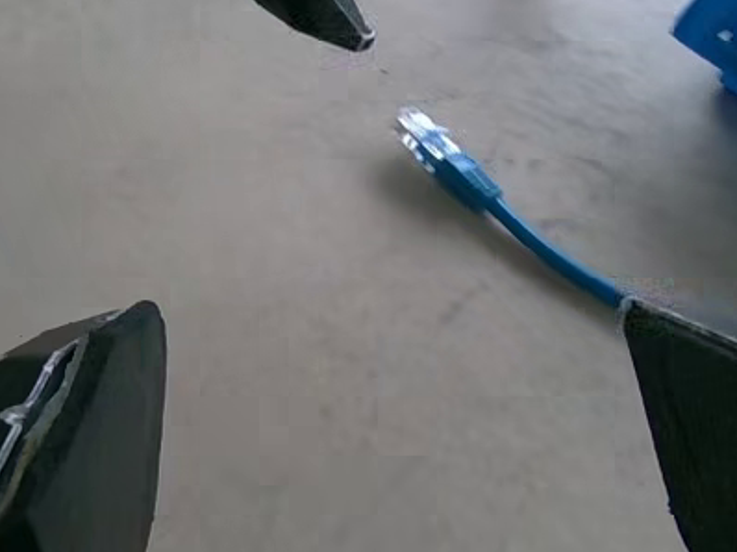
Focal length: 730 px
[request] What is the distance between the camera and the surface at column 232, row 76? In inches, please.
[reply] Approx. 10.0 in.
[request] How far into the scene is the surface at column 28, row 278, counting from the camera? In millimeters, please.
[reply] Approx. 203 mm.
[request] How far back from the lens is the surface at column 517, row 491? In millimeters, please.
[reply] Approx. 181 mm.
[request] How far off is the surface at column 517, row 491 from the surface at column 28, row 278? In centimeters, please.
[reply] Approx. 14.4 cm.
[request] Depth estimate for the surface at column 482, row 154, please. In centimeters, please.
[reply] Approx. 24.3 cm.
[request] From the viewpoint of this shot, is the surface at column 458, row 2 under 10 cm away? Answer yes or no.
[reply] No.
